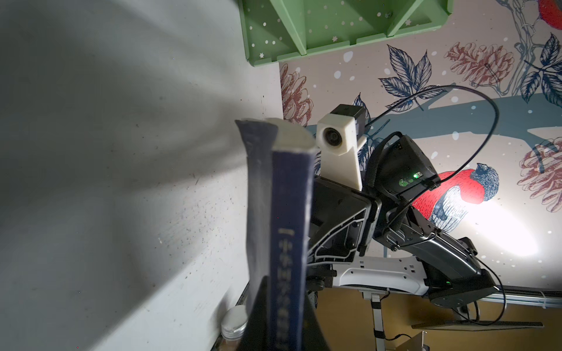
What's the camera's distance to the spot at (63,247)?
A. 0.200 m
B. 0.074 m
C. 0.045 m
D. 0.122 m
D. 0.122 m
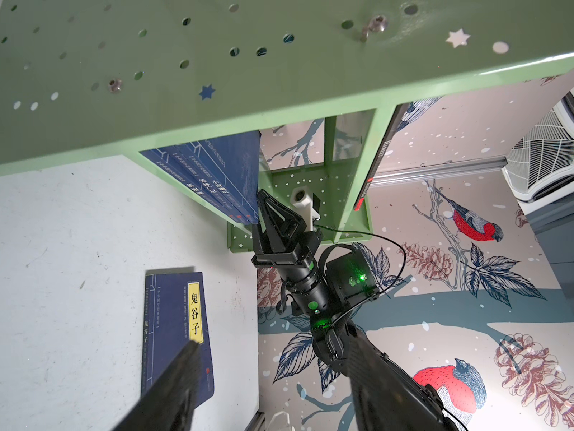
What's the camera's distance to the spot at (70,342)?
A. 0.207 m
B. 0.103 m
A. 0.207 m
